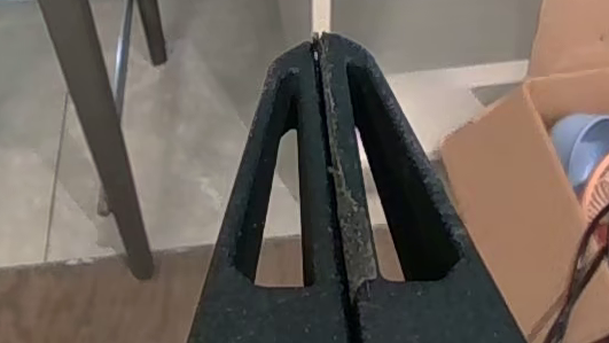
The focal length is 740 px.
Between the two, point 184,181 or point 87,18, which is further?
point 184,181

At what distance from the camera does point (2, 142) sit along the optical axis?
107.1cm

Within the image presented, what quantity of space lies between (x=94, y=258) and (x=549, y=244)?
54.6 cm

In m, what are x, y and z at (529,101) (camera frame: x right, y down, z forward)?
(0.238, -0.076, 0.799)

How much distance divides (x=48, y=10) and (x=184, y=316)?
0.42 m

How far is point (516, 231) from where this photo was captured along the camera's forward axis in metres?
0.74

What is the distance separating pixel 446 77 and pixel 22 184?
0.60 metres

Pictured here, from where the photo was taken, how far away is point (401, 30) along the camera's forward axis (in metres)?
1.04

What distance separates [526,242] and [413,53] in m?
0.37

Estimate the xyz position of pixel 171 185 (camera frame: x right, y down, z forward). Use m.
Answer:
(-0.185, 0.018, 1.014)

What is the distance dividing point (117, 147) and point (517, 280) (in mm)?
416

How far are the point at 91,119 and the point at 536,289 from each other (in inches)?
17.81

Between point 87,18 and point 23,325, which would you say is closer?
point 87,18

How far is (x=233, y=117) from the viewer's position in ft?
3.59

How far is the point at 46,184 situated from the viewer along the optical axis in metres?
1.02

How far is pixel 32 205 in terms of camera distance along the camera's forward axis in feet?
3.26

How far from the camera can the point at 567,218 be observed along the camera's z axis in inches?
27.86

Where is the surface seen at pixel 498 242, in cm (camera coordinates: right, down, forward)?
(19.0, 6.9, 75.6)

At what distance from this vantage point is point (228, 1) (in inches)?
50.45

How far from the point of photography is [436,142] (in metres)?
0.91
